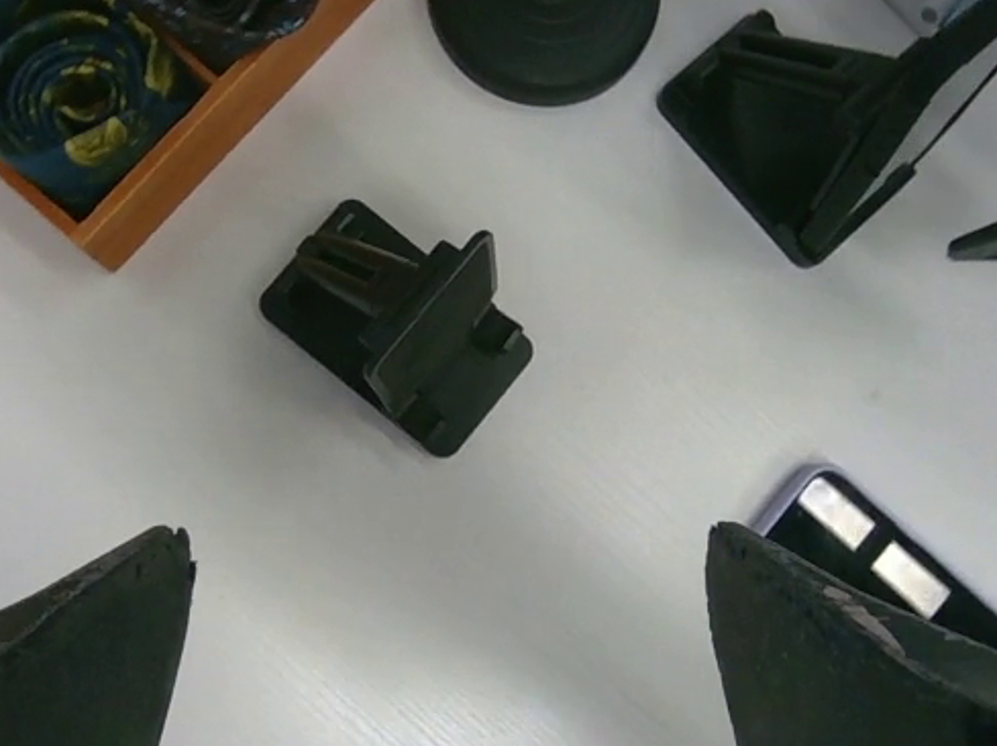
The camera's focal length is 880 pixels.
Query: Does a leftward nudge carry the phone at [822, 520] toward the centre or away from the centre of the image?
Result: Toward the centre
Query: Should the camera pan left to bring the phone to the centre of the shot?
Result: No
